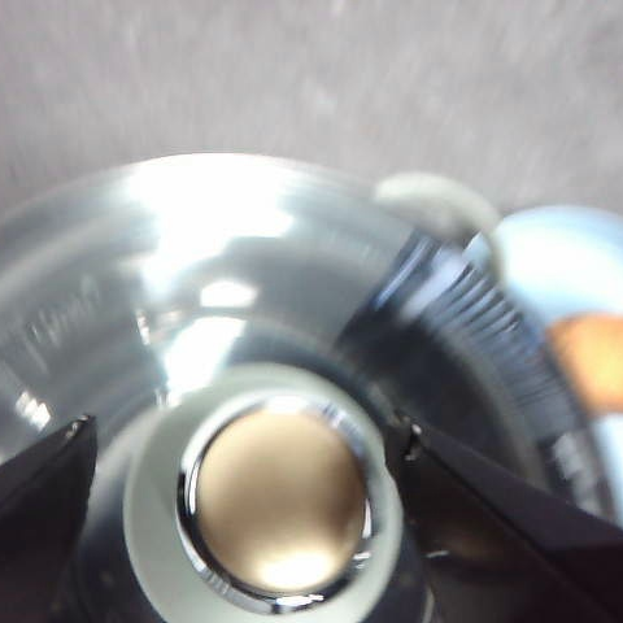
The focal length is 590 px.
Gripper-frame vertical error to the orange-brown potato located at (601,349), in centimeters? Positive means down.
+5.3
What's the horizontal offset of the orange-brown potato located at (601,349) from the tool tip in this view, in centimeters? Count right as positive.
+18.4
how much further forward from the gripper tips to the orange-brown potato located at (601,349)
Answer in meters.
0.164
